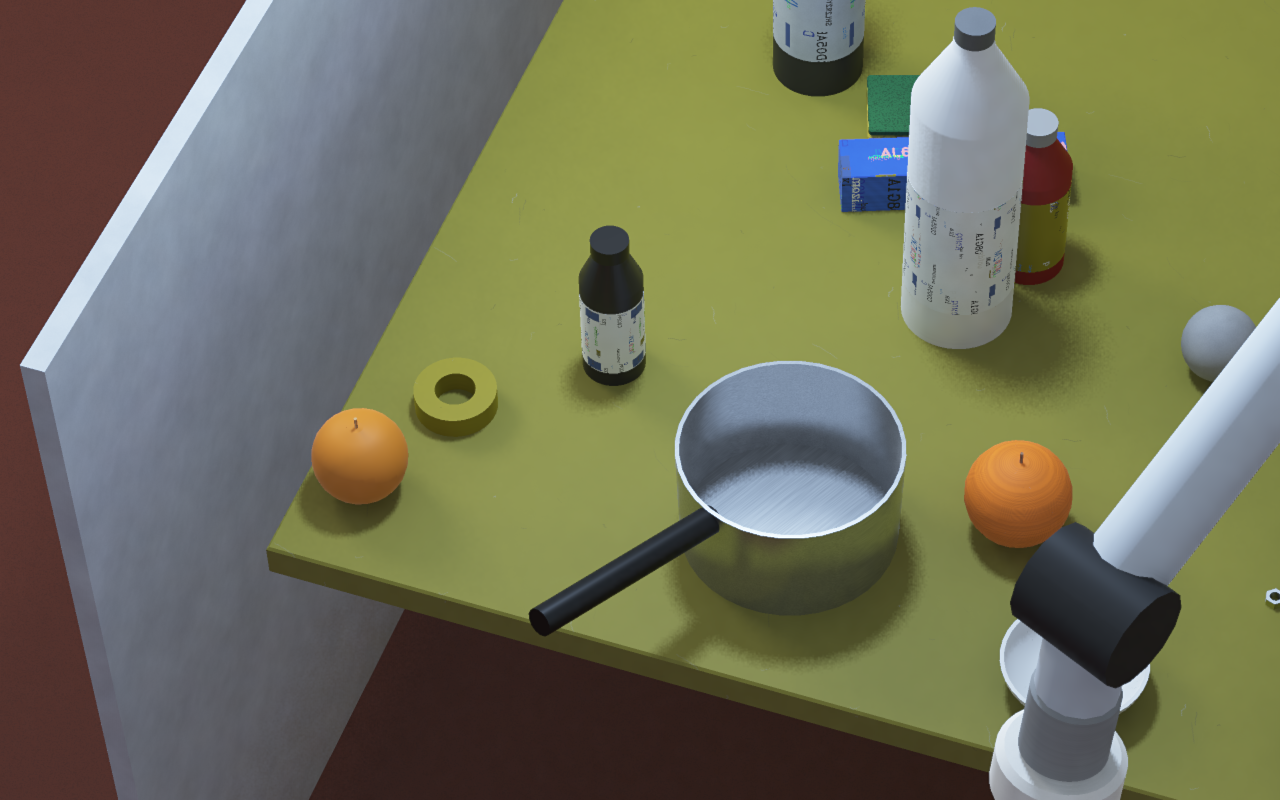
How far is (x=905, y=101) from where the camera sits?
9.905ft

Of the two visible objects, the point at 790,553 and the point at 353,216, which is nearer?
the point at 790,553

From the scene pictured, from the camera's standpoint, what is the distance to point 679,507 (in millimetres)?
2722

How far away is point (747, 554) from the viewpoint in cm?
266.2

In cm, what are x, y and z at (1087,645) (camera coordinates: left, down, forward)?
(-25.2, 13.8, 206.4)

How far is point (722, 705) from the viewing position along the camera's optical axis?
3.611 meters

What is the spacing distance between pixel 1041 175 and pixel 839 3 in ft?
0.852

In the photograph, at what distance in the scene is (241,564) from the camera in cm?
319.1

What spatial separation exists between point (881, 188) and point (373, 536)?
1.695 ft

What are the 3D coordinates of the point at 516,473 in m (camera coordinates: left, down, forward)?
(0.094, 0.056, 2.803)

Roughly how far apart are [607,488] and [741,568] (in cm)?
16.1

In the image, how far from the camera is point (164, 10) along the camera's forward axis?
14.029 ft

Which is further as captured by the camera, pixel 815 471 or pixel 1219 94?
pixel 1219 94

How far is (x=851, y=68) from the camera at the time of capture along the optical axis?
10.015 ft

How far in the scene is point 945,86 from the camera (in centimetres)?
269.3

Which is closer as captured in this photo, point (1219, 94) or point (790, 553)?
point (790, 553)

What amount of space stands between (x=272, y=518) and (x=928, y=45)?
0.712 metres
